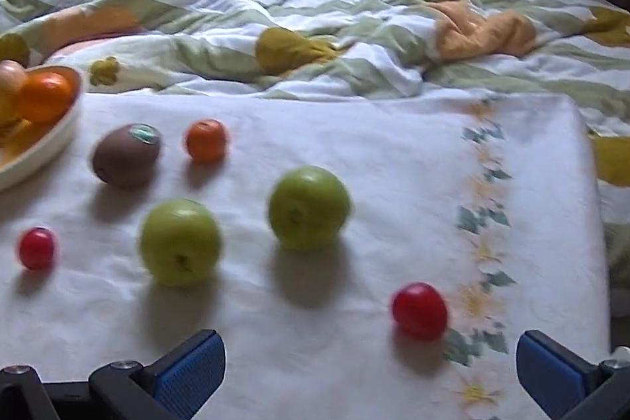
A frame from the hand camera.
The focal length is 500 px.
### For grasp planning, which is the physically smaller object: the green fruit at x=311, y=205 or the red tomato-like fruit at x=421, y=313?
red tomato-like fruit

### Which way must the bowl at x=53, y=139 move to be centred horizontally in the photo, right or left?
right

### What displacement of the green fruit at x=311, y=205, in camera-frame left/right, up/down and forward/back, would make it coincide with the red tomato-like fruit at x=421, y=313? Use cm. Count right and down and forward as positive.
[6.1, 5.8, -2.5]

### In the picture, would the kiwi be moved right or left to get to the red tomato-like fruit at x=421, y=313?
right

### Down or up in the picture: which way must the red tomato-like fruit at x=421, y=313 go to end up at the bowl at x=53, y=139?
up

